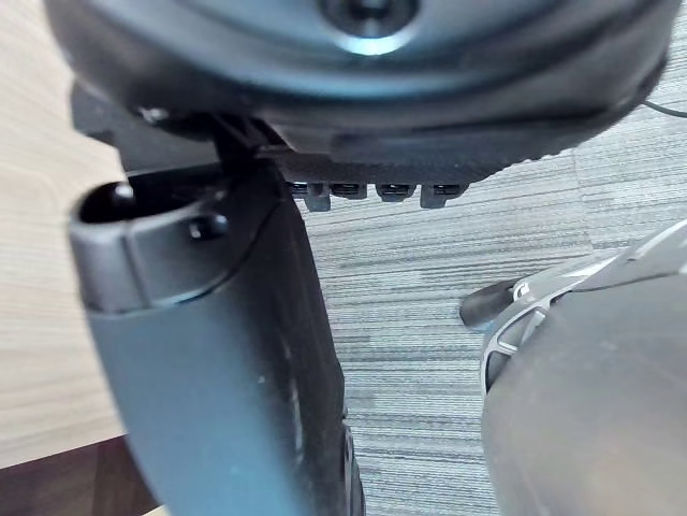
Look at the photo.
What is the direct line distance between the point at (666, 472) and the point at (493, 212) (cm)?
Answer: around 52.4 cm
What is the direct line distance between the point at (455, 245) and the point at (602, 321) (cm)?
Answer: around 45.3 cm
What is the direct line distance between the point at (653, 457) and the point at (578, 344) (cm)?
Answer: around 4.9 cm
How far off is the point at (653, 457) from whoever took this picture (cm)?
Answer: around 8.7 cm
